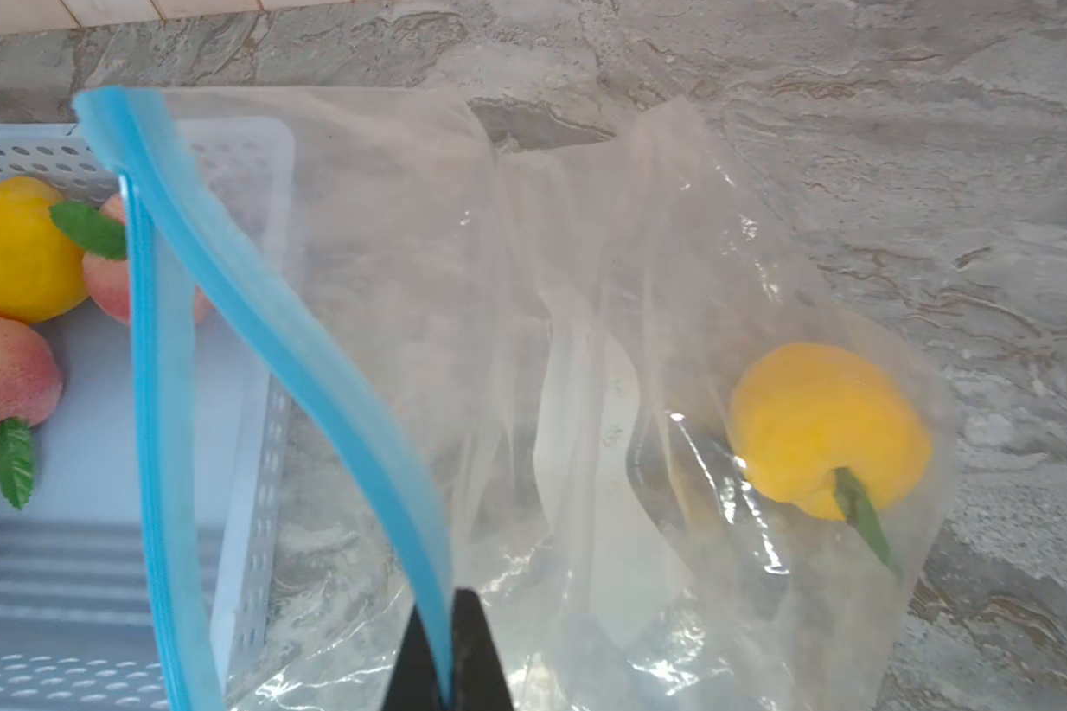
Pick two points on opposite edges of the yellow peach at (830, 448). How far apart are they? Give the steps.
True span ≈ 7.6 cm
Opposite edges: (797, 507), (877, 366)
Span in pixels = √((877 − 797)² + (507 − 366)²) = 162 px
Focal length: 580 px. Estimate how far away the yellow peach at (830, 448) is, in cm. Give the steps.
Distance from the camera = focal length × true span / span in pixels = 580 × 7.6 / 162 = 27.2 cm
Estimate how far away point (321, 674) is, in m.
0.291
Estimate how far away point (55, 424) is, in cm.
34.8
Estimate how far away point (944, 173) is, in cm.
35.5
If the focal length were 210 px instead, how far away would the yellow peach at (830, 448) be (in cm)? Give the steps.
Distance from the camera = focal length × true span / span in pixels = 210 × 7.6 / 162 = 9.9 cm
